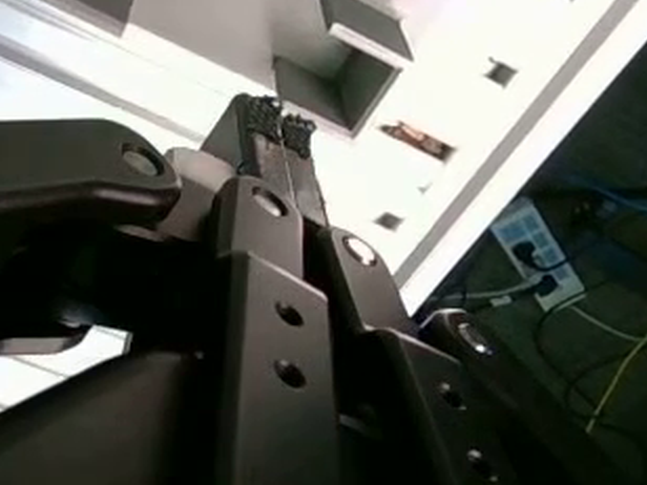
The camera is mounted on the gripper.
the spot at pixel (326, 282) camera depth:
13.0 cm
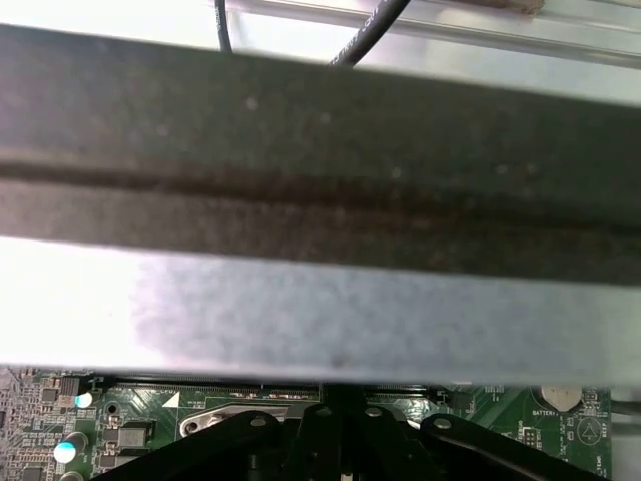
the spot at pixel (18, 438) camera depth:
15.6 cm
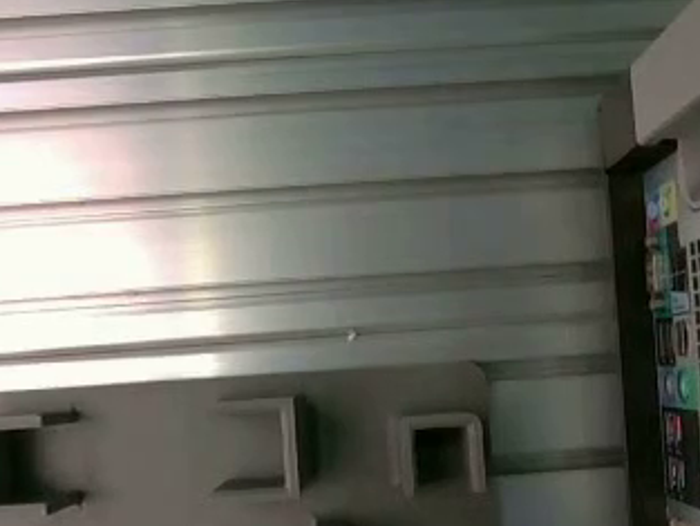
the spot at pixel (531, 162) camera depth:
38.0 cm
